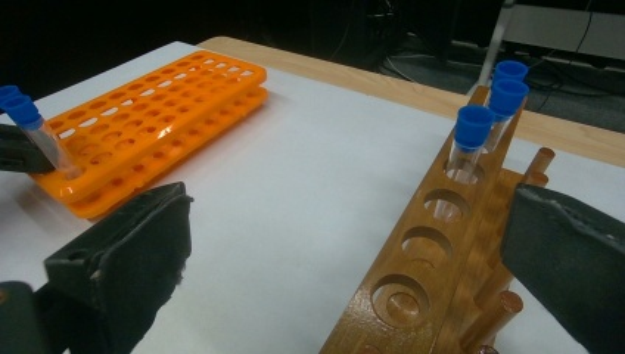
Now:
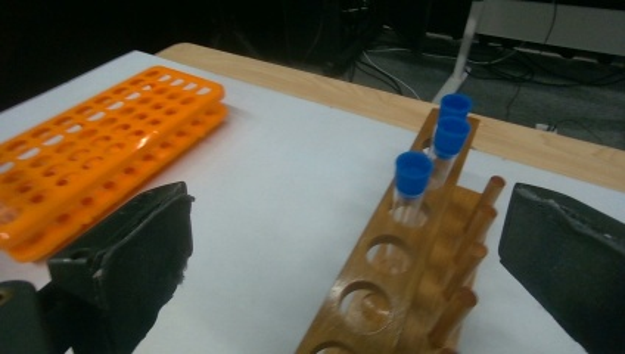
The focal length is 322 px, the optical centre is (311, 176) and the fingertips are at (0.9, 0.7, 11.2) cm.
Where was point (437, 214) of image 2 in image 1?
[486, 184]
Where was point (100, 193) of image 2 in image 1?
[150, 162]
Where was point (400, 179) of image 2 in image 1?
[460, 129]
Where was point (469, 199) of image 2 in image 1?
[510, 179]
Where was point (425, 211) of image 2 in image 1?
[477, 174]
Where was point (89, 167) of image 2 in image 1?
[141, 136]
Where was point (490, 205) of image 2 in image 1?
[540, 173]
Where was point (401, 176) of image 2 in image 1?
[463, 125]
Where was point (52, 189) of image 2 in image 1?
[109, 153]
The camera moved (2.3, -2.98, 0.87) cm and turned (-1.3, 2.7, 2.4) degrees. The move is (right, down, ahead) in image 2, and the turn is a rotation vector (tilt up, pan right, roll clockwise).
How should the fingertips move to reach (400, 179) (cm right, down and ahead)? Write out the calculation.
Match in image 1: (460, 129)
Lens distortion: small
Corrected for the turn = (460, 129) rotated by (1.3, -2.7, -2.4) degrees = (440, 117)
Parallax in y = 117 - 179 = -62 px
Pixels from centre = 117 - 176 = -59 px
Depth = (focal length * move down - pixels from centre * move ahead) / parallax = (322 * (-2.98) - (-59) * 0.87) / (-62) = (-959.56 - (-51.33)) / (-62) = -908.23 / (-62) = 14.6 cm
Right of the camera = (x - centre x) * depth / focal length = (400 - 311) * 14.6 / 322 = 4.0 cm
Down from the camera = (y - centre y) * depth / focal length = (179 - 176) * 14.6 / 322 = 0.1 cm
Offset = (right, down, depth) - fingertips = (4.0, 0.1, 14.6) - (0.9, 0.7, 11.2) = (3.1, -0.6, 3.4) cm
Between the fingers? no
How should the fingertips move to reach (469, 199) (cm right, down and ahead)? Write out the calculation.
Match in image 1: (510, 179)
Lens distortion: small
Corrected for the turn = (510, 179) rotated by (1.3, -2.7, -2.4) degrees = (489, 164)
Parallax in y = 164 - 199 = -35 px
Pixels from centre = 164 - 176 = -12 px
Depth = (focal length * move down - pixels from centre * move ahead) / parallax = (322 * (-2.98) - (-12) * 0.87) / (-35) = (-959.56 - (-10.44)) / (-35) = -949.12 / (-35) = 27.1 cm
Right of the camera = (x - centre x) * depth / focal length = (469 - 311) * 27.1 / 322 = 13.3 cm
Down from the camera = (y - centre y) * depth / focal length = (199 - 176) * 27.1 / 322 = 1.9 cm
Offset = (right, down, depth) - fingertips = (13.3, 1.9, 27.1) - (0.9, 0.7, 11.2) = (12.4, 1.2, 15.9) cm
Between the fingers? no
